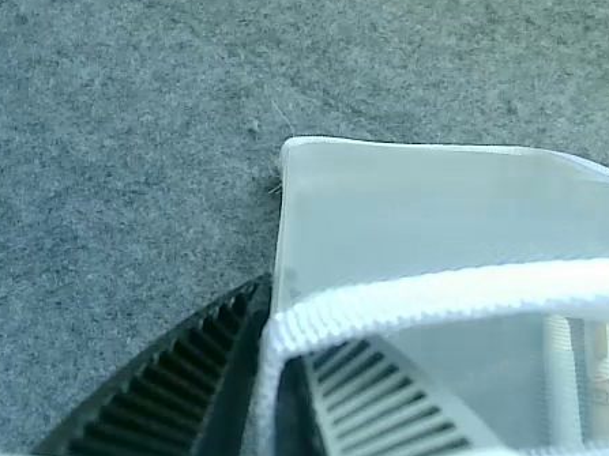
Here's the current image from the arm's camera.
Compute the norm of the vector from the surface at column 134, row 147 to the surface at column 443, row 335. Report lengths in millimetres.
Answer: 174 mm
What's the camera's distance to the surface at column 146, row 206, in millimetres?
Answer: 300 mm
I want to know how far the surface at column 146, row 206 is from the surface at column 180, row 0. Report lengths in millimetres.
Answer: 118 mm
Say the depth of the surface at column 134, row 147. Report lengths in millimetres.
Answer: 309 mm
Measure the straight-line distance from the surface at column 318, row 86 to the surface at column 491, row 105. Report lengths in millimetres.
Answer: 86 mm
For this image, determine the depth of the surface at column 180, row 0. Report lengths in millimetres.
Answer: 331 mm
The surface at column 451, row 426 — depth, in millimetres?
Answer: 93 mm
